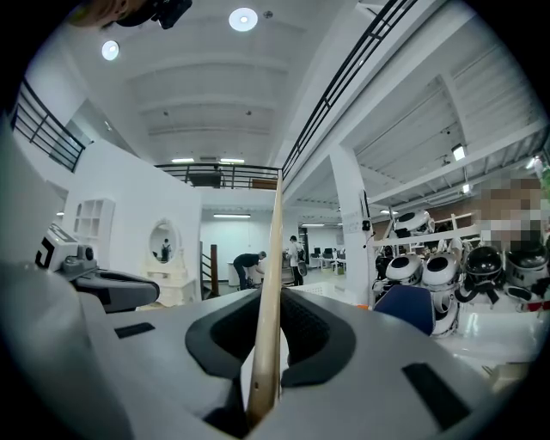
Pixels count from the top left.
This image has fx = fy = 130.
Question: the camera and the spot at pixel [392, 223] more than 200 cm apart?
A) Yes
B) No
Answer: B

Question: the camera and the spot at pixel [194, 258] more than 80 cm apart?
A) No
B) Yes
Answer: B

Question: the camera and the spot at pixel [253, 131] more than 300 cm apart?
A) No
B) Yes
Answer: B

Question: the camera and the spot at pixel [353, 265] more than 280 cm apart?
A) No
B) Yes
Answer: A

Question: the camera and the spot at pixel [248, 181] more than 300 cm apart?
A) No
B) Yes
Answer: B

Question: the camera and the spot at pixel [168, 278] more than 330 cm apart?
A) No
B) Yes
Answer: A

